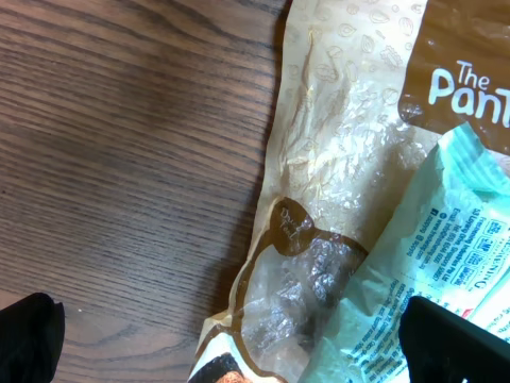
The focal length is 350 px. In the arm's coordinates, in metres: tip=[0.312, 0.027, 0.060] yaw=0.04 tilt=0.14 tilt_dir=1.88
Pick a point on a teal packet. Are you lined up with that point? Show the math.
Teal packet: pixel (465, 245)
Going straight down, the gripper lands at: (226, 216)
Error right in the picture ≈ 0.065 m
Error up in the picture ≈ 0.020 m, ignoring height (the point only appears below the landing spot because of the viewpoint)
Picture right, in the arm's axes = (cos(yaw), sin(yaw)) = (cos(0.04), sin(0.04)) = (0.999, 0.040)
Picture up, in the arm's axes = (-sin(yaw), cos(yaw)) = (-0.040, 0.999)
Move = error right × picture right + error up × picture up = 0.065 × (0.999, 0.040) + 0.020 × (-0.040, 0.999) = (0.064, 0.023) m
Goal = tip + move = (0.312, 0.027) + (0.064, 0.023) = (0.376, 0.050) m
Distance to move = √(0.064² + 0.023²) = 0.068 m
Lined up (within 0.02 m)? 0.068 ≥ 0.02, so no
